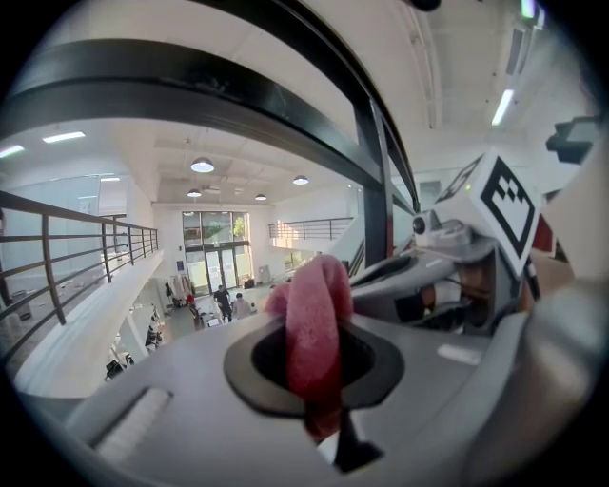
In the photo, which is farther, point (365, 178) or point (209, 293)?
point (209, 293)

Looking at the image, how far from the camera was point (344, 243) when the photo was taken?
316.6 centimetres

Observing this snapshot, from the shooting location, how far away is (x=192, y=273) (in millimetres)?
5542

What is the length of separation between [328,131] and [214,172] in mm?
6556

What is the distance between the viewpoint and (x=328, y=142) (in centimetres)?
11.5

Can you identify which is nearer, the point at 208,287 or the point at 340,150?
the point at 340,150

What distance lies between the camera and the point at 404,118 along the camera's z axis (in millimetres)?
2501

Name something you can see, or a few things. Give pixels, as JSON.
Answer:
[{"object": "bright lobby floor", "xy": [181, 324]}]

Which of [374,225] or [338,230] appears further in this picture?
[338,230]

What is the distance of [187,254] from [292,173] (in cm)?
599.2

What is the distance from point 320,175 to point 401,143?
17.773 feet

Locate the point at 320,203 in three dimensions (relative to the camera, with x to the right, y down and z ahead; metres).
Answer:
(0.571, -1.455, 5.902)

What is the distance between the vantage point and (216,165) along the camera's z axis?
4.51 metres

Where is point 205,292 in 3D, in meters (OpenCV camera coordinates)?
(-4.999, 2.715, 5.932)

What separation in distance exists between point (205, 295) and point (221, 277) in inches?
48.13

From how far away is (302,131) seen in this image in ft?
0.33

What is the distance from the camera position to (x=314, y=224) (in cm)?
604.3

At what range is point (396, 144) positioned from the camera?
34.4 cm
